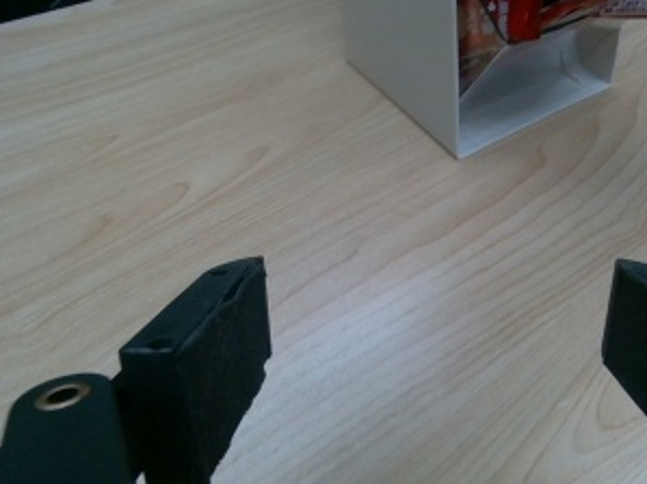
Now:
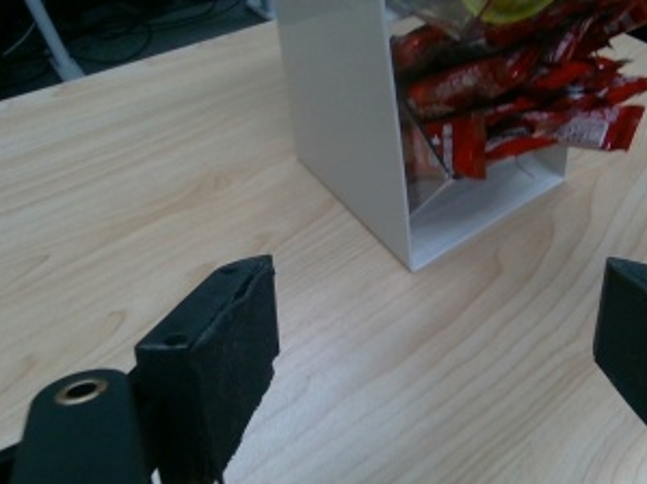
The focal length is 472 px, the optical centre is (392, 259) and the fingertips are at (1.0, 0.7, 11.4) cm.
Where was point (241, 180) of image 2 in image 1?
[292, 79]
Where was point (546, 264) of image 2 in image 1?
[590, 158]
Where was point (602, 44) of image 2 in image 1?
out of view
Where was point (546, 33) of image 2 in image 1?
out of view
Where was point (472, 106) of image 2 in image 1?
out of view
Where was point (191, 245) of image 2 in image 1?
[247, 131]
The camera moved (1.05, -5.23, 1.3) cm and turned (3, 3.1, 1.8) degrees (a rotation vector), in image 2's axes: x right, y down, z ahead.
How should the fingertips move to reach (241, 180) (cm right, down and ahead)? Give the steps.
Match in image 1: (292, 79)
Lens distortion: small
With the camera's turn undone = (292, 79) rotated by (-3, -3.1, -1.8) degrees = (262, 108)
Parallax in y = 108 − 180 = -72 px
Pixels from centre = 108 − 259 = -151 px
Depth = (focal length × move down − pixels from centre × move ahead) ÷ parallax = (472 × (-5.23) − (-151) × 1.3) ÷ (-72) = (-2468.56 − (-196.3)) ÷ (-72) = -2272.26 ÷ (-72) = 31.6 cm
Right of the camera = (x − centre x) × depth ÷ focal length = (241 − 392) × 31.6 ÷ 472 = -10.1 cm
Down from the camera = (y − centre y) × depth ÷ focal length = (180 − 259) × 31.6 ÷ 472 = -5.3 cm
Offset = (right, down, depth) − fingertips = (-10.1, -5.3, 31.6) − (1.0, 0.7, 11.4) = (-11.1, -6.0, 20.2) cm
If I closed now, would that point be between the fingertips? no
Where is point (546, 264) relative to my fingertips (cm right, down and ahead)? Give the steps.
Match in image 1: (590, 158)
Lens distortion: small
With the camera's turn undone = (590, 158) rotated by (-3, -3.1, -1.8) degrees = (556, 180)
Parallax in y = 180 − 264 = -84 px
Pixels from centre = 180 − 259 = -79 px
Depth = (focal length × move down − pixels from centre × move ahead) ÷ parallax = (472 × (-5.23) − (-79) × 1.3) ÷ (-84) = (-2468.56 − (-102.7)) ÷ (-84) = -2365.86 ÷ (-84) = 28.2 cm
Right of the camera = (x − centre x) × depth ÷ focal length = (546 − 392) × 28.2 ÷ 472 = 9.2 cm
Down from the camera = (y − centre y) × depth ÷ focal length = (264 − 259) × 28.2 ÷ 472 = 0.3 cm
Offset = (right, down, depth) − fingertips = (9.2, 0.3, 28.2) − (1.0, 0.7, 11.4) = (8.2, -0.4, 16.8) cm
If I closed now, would that point be between the fingertips? no
